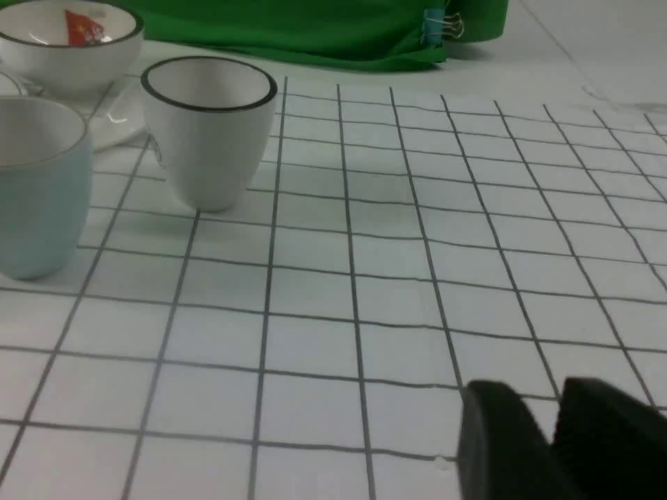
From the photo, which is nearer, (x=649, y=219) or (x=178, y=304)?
(x=178, y=304)

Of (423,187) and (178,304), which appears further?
(423,187)

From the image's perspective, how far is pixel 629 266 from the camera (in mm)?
400

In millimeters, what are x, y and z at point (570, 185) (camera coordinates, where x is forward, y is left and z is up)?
(476, -175, 47)

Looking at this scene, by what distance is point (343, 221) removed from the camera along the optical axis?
0.400 meters

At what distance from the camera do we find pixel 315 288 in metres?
0.344

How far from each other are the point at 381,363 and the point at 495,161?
9.67 inches

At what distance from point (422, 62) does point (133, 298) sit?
42.5 centimetres

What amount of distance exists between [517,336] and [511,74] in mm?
396

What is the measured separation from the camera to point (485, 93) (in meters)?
0.603

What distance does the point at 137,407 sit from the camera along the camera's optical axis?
0.266m

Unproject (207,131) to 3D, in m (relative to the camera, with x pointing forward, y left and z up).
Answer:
(0.338, 0.068, 0.064)

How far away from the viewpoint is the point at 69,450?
0.245 metres

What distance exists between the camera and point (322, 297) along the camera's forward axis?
13.31 inches

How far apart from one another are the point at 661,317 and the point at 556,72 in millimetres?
381

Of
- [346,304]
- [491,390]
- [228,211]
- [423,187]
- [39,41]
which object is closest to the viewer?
[491,390]

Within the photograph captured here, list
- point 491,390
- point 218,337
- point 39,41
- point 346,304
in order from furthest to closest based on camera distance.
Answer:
point 39,41, point 346,304, point 218,337, point 491,390

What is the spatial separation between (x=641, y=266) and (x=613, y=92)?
305 millimetres

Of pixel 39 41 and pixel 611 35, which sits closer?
pixel 39 41

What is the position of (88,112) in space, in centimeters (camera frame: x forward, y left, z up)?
(47.0, 18.4, 10.3)

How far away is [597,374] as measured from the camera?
319 mm

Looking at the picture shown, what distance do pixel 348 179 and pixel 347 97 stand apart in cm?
14.1

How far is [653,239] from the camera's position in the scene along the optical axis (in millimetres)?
429
